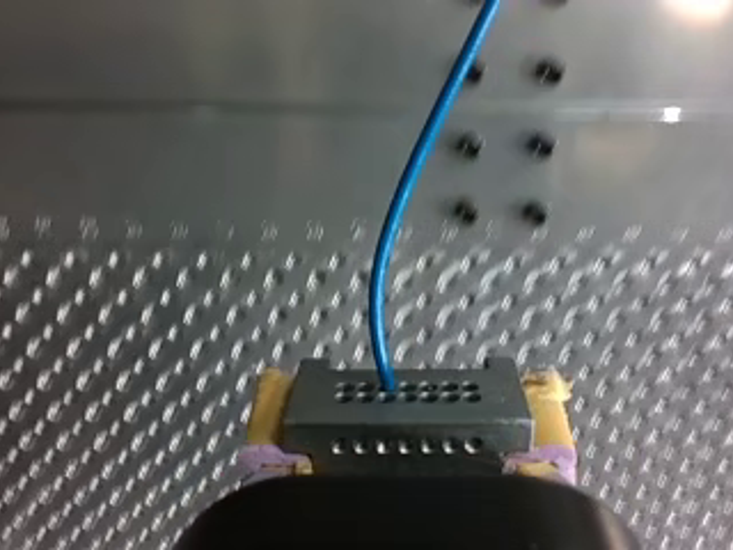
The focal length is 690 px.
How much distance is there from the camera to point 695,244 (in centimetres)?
29.9

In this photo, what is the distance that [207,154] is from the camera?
29.4 cm

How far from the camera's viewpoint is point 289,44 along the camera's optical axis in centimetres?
27.2

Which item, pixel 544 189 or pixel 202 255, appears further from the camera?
pixel 202 255

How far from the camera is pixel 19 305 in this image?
0.34 metres

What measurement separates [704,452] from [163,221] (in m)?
0.29

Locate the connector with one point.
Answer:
(406,422)

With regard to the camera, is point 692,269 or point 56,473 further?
point 56,473

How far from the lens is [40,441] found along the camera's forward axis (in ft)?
1.23

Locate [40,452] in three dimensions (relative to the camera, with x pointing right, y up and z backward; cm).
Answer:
(-17.5, -9.6, -37.9)

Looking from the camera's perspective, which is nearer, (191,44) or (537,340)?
(191,44)

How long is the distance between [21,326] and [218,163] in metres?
0.13

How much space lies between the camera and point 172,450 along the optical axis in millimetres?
373

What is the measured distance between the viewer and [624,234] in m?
0.30

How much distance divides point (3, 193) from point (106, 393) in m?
0.11

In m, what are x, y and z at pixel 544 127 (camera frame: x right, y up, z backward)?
(0.072, 0.060, -0.279)

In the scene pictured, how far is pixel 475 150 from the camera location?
0.28 metres

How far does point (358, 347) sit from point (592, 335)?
0.369 feet
